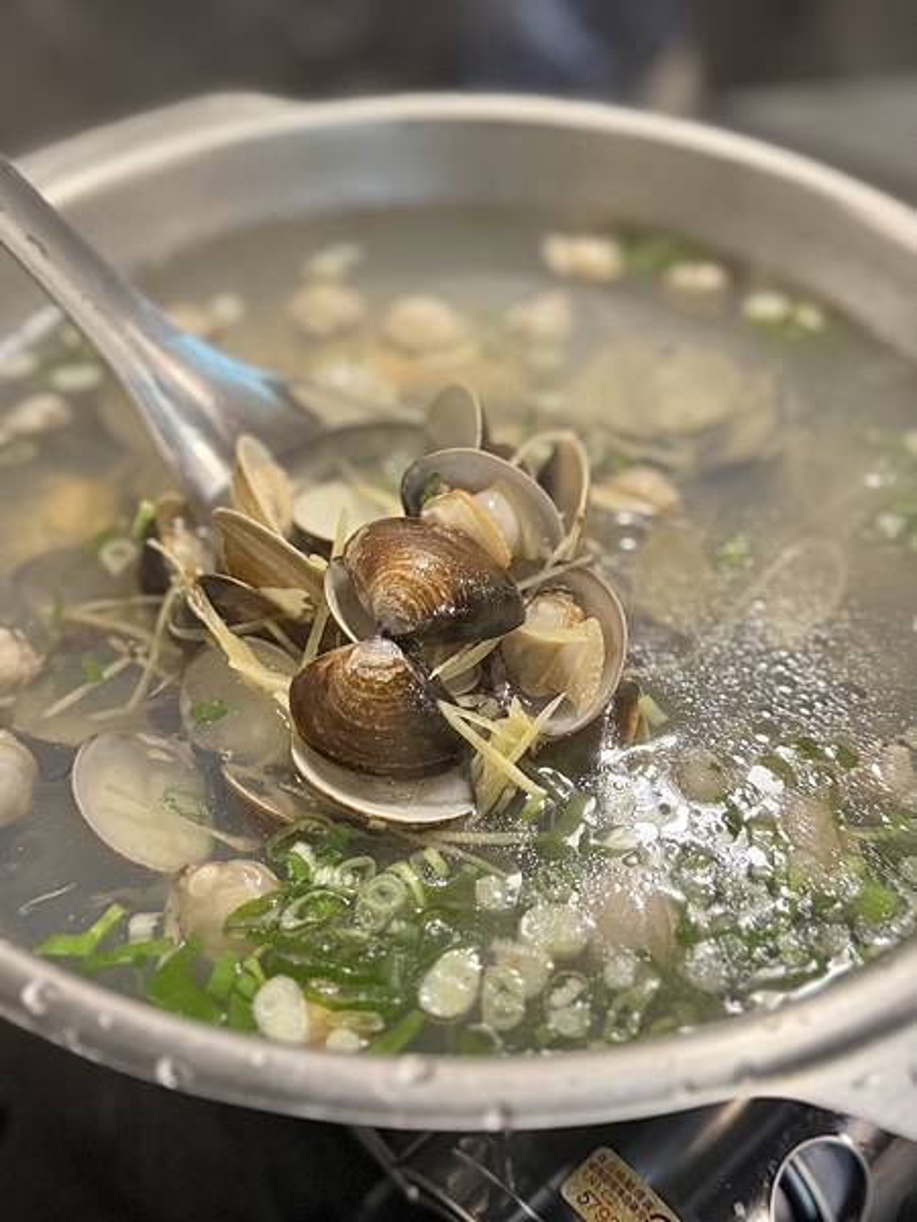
**Question:** What depth does the camera see the clam shell seen at (x=428, y=583) at in inches? Tell me briefly.
**Answer:** The z-distance from the camera to the clam shell seen at (x=428, y=583) is 14.8 inches.

**Question:** Sanity check: how long is the clam shell seen at (x=428, y=583) really in inches? Tell me briefly.
**Answer:** The actual length of the clam shell seen at (x=428, y=583) is close to 1.5 inches.

